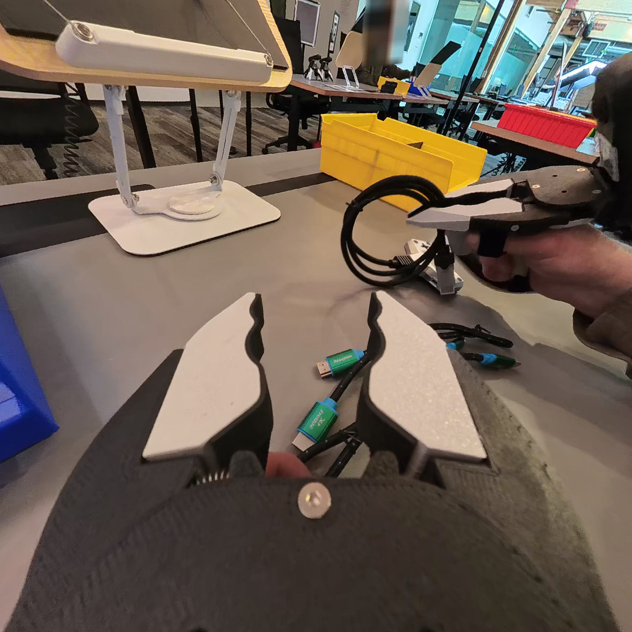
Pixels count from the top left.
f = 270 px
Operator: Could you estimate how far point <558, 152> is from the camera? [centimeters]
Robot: 130.5cm
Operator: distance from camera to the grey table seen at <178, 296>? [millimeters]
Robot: 271mm
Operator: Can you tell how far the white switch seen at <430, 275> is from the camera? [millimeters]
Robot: 339mm
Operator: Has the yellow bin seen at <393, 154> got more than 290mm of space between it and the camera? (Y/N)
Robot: Y
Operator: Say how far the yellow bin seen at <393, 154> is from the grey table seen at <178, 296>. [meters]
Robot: 0.437m
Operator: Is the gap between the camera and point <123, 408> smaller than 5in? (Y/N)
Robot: Y
